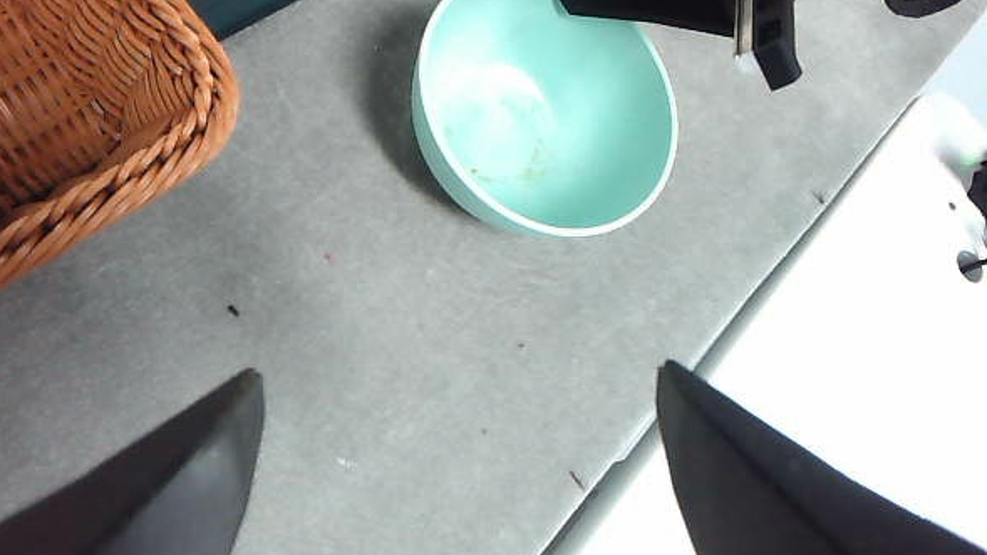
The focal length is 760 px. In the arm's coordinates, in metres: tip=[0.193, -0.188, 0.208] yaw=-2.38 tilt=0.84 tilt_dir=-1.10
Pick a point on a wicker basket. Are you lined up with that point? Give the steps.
Wicker basket: at (31, 86)
Where the gripper would land if it went straight down: (316, 487)
Error right in the picture ≈ -0.121 m
Error up in the picture ≈ 0.136 m
Picture right, in the arm's axes = (cos(yaw), sin(yaw)) = (cos(-2.38), sin(-2.38)) = (-0.724, -0.690)
Picture up, in the arm's axes = (-sin(yaw), cos(yaw)) = (0.690, -0.724)
Move = error right · picture right + error up · picture up = -0.121 · (-0.724, -0.690) + 0.136 · (0.690, -0.724) = (0.181, -0.015) m
Target = tip + move = (0.193, -0.188) + (0.181, -0.015) = (0.374, -0.203) m
Length of the move = √(0.181² + (-0.015)²) = 0.182 m
Lined up (within 0.02 m)? 0.182 ≥ 0.02, so no
